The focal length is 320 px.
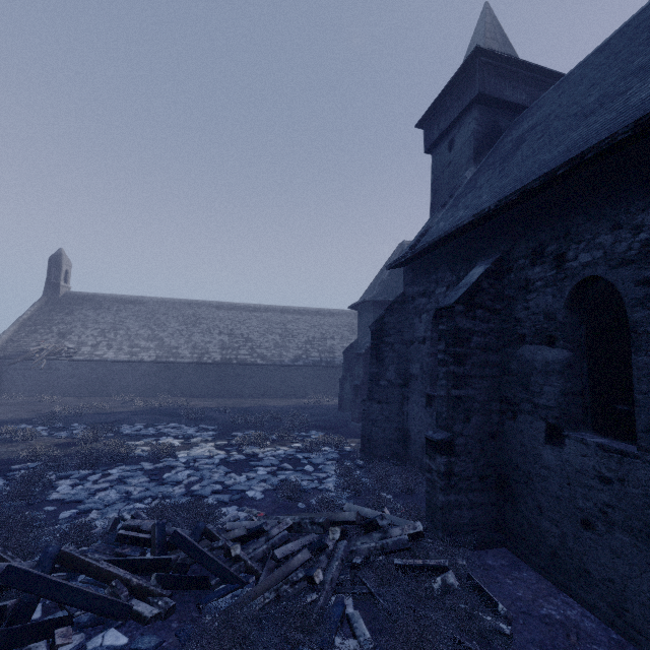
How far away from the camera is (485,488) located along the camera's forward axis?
22.3 feet

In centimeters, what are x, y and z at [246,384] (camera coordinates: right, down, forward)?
(-686, 518, 2833)

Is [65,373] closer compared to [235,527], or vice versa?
[235,527]

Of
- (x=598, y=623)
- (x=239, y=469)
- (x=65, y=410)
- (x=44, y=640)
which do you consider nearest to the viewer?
(x=44, y=640)

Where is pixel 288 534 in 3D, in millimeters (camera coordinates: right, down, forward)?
(-687, 3998, 6195)

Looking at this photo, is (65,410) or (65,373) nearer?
(65,410)

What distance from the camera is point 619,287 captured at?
4.96 m

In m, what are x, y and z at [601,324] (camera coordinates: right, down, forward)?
(4.71, -0.01, 5.53)

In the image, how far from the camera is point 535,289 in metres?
6.41

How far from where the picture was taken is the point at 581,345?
19.2ft

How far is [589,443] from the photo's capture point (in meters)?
5.24

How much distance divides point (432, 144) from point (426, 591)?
1657cm

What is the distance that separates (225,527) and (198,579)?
1.18m

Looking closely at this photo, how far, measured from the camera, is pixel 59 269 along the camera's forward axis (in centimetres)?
3073

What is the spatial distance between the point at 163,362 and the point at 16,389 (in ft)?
33.8

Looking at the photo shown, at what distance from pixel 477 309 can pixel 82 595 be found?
8.37m

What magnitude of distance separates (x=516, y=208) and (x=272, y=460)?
10.5 metres

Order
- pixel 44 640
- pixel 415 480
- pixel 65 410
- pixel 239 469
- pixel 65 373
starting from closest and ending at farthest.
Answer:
pixel 44 640
pixel 415 480
pixel 239 469
pixel 65 410
pixel 65 373

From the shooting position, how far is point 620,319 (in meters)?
5.26

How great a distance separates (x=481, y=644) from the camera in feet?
14.6

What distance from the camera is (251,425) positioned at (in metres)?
17.3

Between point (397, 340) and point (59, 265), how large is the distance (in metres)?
34.3
